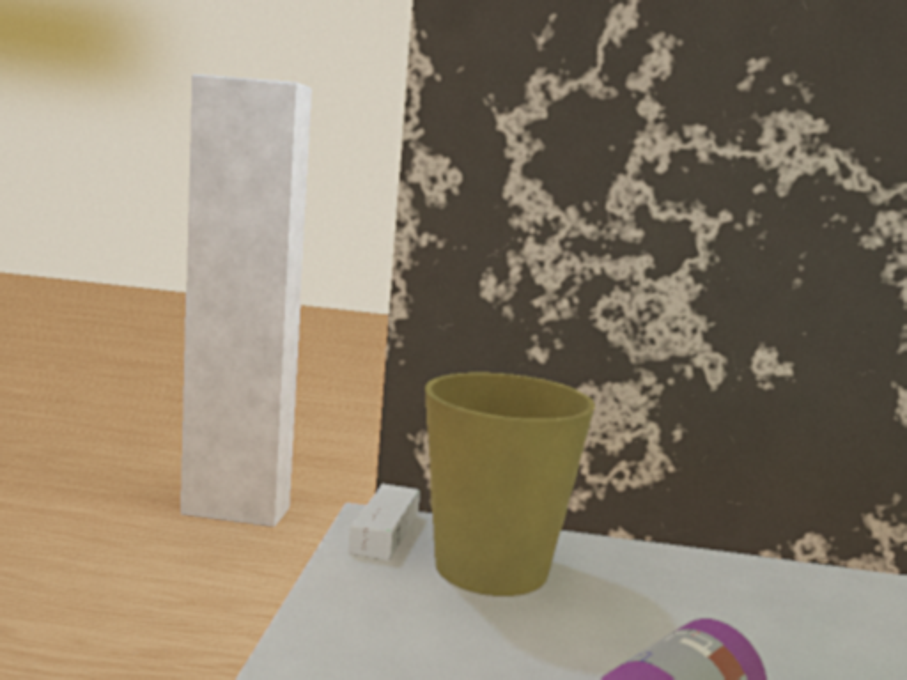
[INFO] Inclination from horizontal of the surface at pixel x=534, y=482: 82°
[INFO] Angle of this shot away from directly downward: 78°
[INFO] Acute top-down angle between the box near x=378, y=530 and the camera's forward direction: 10°
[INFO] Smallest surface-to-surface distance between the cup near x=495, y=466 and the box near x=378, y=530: 2.1 centimeters
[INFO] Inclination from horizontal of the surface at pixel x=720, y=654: 24°
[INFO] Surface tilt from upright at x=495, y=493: 8°
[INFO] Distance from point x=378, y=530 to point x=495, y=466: 9.0 centimeters
